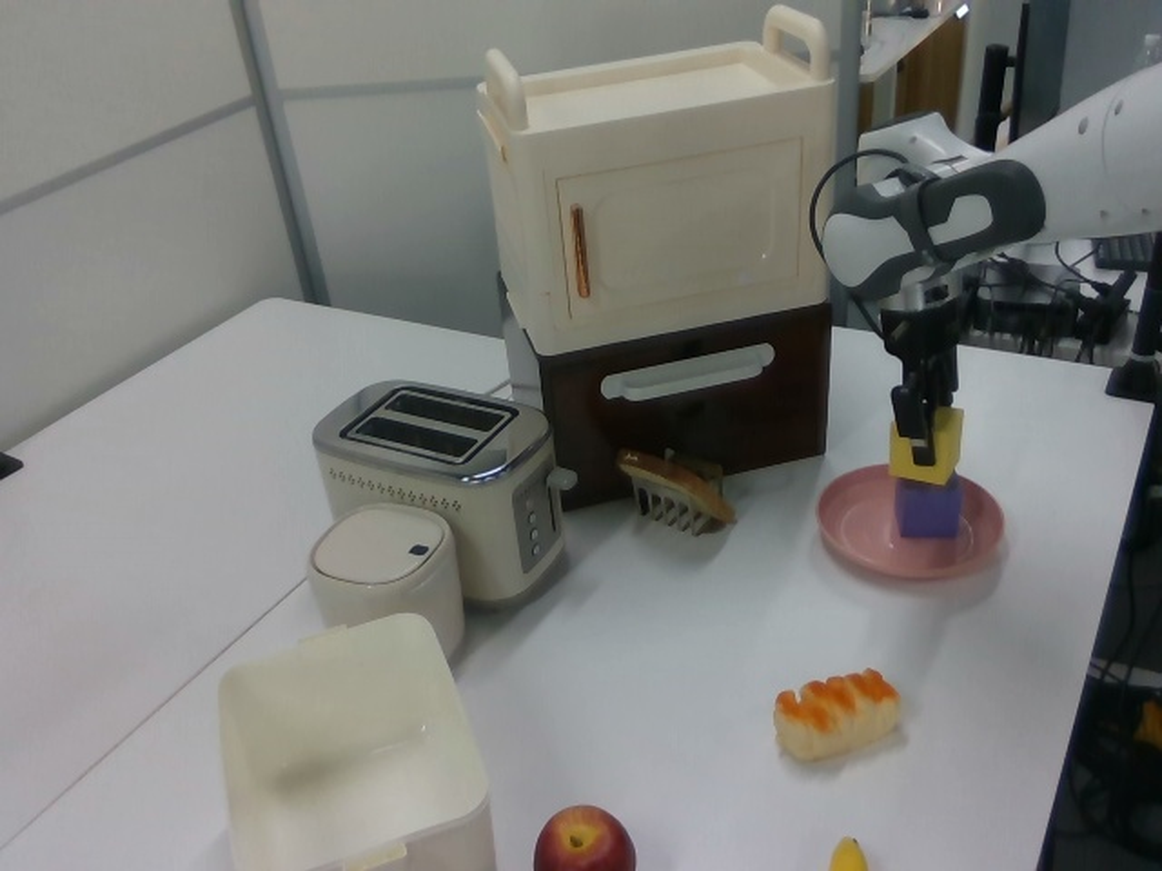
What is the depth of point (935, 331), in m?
1.099
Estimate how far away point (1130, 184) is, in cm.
72.1
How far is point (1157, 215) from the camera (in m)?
0.728
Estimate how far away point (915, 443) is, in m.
1.152
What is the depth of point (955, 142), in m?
1.000
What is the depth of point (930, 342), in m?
1.102
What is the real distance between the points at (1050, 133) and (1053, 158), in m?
0.021
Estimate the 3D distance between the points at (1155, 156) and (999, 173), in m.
0.119
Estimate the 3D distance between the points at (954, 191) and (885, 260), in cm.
10.6
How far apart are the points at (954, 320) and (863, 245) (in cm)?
21.5
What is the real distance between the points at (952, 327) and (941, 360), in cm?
5.6
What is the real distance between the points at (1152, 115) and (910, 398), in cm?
44.3
